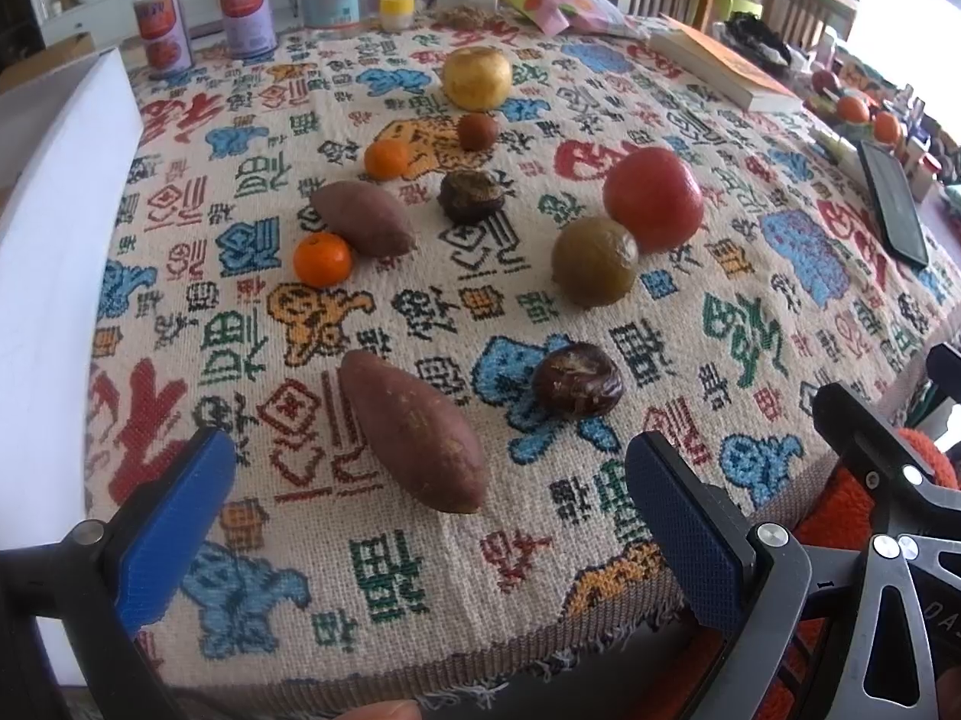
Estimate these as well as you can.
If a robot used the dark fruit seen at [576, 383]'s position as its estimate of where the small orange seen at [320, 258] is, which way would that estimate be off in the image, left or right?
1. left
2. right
2. right

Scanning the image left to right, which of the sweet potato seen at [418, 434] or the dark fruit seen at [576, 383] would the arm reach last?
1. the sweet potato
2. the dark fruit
2. the dark fruit

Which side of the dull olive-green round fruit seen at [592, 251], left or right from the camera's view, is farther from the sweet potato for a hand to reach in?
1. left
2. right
2. right

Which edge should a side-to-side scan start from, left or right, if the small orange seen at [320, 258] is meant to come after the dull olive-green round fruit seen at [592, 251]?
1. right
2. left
1. right

